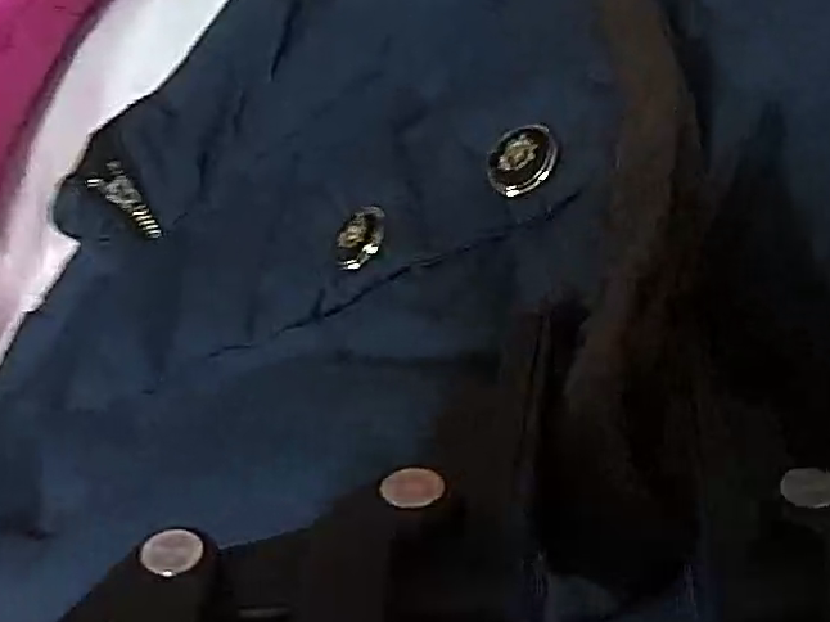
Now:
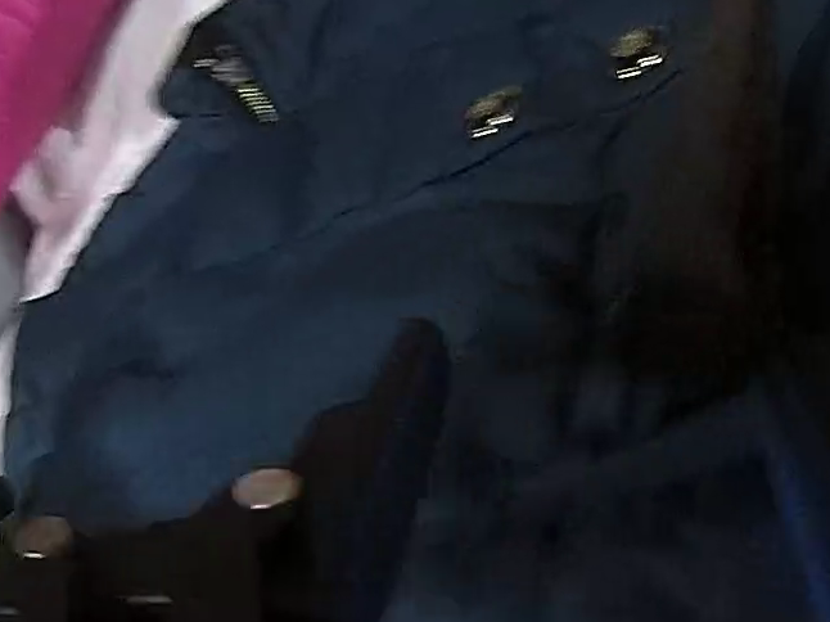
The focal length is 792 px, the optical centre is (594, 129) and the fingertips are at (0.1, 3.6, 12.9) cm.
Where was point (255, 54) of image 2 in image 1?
[142, 172]
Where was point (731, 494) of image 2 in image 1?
out of view
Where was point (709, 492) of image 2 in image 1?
out of view
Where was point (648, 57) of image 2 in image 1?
[540, 168]
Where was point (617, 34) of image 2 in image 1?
[500, 138]
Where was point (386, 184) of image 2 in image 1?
[257, 322]
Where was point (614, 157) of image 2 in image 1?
[516, 293]
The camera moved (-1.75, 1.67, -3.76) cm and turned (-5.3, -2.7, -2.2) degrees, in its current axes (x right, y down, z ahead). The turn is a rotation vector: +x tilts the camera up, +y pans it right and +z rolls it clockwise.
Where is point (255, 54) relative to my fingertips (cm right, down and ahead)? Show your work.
In image 1: (142, 172)
Lens distortion: too large to triangulate
Estimated depth: about 33.0 cm
Right of the camera: about -15.2 cm
Down from the camera: about -3.3 cm
Offset = (right, down, depth) - fingertips = (-15.2, -3.3, 33.0) - (0.1, 3.6, 12.9) = (-15.3, -6.9, 20.1) cm
Would closing now pinch that exact spot? no
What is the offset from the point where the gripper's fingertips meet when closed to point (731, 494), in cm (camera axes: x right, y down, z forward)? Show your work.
In image 1: out of view, so can't triangulate
Estimated depth: about 14.1 cm
Right of the camera: about 2.7 cm
Down from the camera: about 7.1 cm
Offset = (right, down, depth) - fingertips = (2.7, 7.1, 14.1) - (0.1, 3.6, 12.9) = (2.6, 3.5, 1.2) cm
Would closing now pinch that exact spot? no
